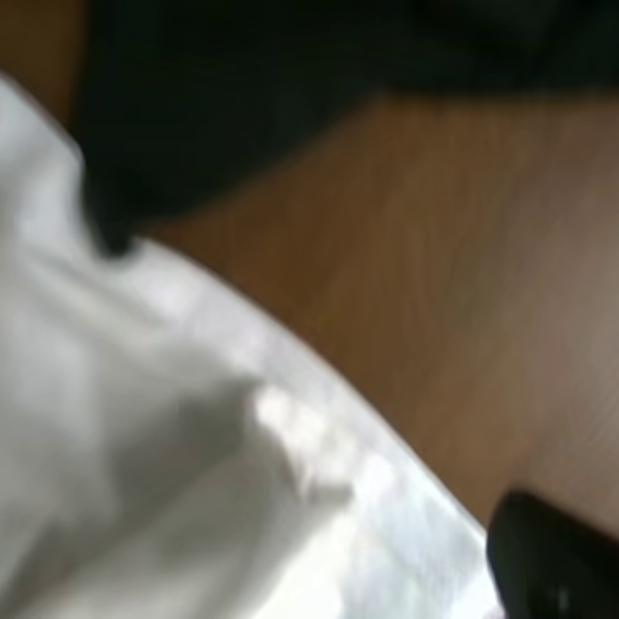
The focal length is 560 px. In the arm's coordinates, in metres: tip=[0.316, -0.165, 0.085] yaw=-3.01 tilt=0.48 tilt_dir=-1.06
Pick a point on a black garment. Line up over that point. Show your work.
Black garment: pixel (220, 78)
Spot straight below the gripper: (283, 417)
Offset right in the picture ≈ -0.020 m
Offset up in the picture ≈ 0.113 m
Picture right, in the arm's axes = (cos(yaw), sin(yaw)) = (cos(-3.01), sin(-3.01)) = (-0.991, -0.131)
Picture up, in the arm's axes = (-sin(yaw), cos(yaw)) = (0.131, -0.991)
Move = offset right × picture right + offset up × picture up = -0.020 × (-0.991, -0.131) + 0.113 × (0.131, -0.991) = (0.035, -0.109) m
Goal = tip + move = (0.316, -0.165) + (0.035, -0.109) = (0.351, -0.274) m
Length of the move = √(0.035² + (-0.109)²) = 0.114 m
Lined up before the move (within 0.02 m)? 0.114 ≥ 0.02, so no
